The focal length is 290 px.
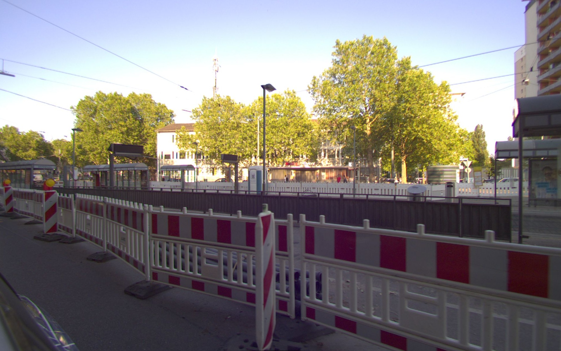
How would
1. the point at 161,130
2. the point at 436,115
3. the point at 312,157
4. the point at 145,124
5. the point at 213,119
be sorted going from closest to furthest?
the point at 436,115, the point at 213,119, the point at 312,157, the point at 161,130, the point at 145,124

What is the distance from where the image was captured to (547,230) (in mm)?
8488

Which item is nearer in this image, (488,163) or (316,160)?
(316,160)

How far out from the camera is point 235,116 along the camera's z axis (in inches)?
2091

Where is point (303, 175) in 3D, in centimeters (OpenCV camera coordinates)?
(399, 9, 4292)

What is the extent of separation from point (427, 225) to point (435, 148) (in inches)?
1368

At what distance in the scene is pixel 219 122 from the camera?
5102 cm

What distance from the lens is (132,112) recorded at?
249 feet

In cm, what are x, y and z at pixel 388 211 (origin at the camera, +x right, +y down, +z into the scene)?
(286, 91, 743)

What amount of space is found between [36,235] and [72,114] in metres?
74.3

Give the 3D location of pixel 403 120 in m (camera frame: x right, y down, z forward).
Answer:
(16.38, -6.77, 37.34)

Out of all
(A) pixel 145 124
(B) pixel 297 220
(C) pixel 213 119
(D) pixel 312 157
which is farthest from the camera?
(A) pixel 145 124

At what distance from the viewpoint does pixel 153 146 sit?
252ft

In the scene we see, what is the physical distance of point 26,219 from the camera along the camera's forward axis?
10.8m

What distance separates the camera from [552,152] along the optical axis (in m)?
12.3

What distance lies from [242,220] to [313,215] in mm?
2559

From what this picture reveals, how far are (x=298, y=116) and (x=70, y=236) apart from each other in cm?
4647

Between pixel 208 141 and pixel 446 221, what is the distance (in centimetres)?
4847

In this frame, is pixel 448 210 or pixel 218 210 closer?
pixel 448 210

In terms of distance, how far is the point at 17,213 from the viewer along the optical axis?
1105cm

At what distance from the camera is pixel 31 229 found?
8785 mm

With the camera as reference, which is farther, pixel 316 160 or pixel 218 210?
pixel 316 160

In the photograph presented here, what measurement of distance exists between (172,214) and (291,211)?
17.7ft
